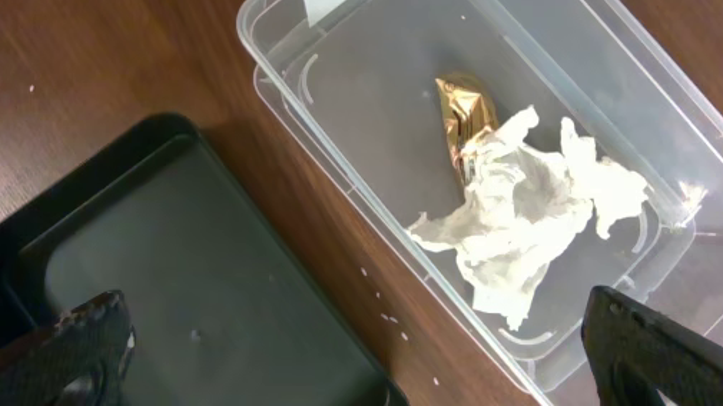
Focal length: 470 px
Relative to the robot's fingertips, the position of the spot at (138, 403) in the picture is lower.
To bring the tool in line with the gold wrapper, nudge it right.
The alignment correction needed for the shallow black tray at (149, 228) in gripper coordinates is 154 millimetres left and 126 millimetres down.
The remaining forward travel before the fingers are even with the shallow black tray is 206 millimetres.
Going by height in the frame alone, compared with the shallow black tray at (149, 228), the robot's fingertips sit lower.
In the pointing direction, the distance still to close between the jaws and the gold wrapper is 242 millimetres.
